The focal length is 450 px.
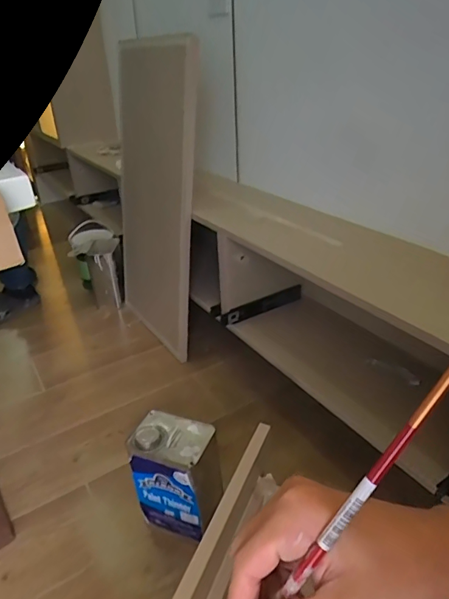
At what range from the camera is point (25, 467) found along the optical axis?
1092 mm

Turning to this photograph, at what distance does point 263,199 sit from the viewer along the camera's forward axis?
1294 mm

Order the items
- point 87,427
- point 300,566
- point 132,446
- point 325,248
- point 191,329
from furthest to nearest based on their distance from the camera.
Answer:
point 191,329 → point 87,427 → point 325,248 → point 132,446 → point 300,566

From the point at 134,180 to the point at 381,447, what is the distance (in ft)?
3.58

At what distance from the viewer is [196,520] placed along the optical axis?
0.88 meters

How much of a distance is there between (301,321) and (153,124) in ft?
2.34

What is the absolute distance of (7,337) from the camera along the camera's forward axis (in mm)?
1626

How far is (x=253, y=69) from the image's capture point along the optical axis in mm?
1181

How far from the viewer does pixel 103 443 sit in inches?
45.22

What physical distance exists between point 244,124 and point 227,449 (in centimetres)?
90.0

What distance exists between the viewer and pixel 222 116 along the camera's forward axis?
4.472 feet

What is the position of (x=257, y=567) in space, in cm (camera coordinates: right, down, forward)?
(1.8, 14.7, 24.4)

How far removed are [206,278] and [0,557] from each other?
0.81 m

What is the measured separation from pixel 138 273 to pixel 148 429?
79.5cm

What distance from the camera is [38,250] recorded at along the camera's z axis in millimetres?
2569

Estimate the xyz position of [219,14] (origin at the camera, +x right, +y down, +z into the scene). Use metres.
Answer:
(-0.013, -0.791, 1.239)

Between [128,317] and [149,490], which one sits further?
[128,317]

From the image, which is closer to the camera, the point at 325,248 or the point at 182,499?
the point at 182,499

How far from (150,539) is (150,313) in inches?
30.21

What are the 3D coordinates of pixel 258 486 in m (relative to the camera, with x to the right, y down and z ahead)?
(0.062, 0.337, 0.804)

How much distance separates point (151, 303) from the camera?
1.51 metres

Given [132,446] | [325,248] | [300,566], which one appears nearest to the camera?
[300,566]

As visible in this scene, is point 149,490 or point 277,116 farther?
point 277,116
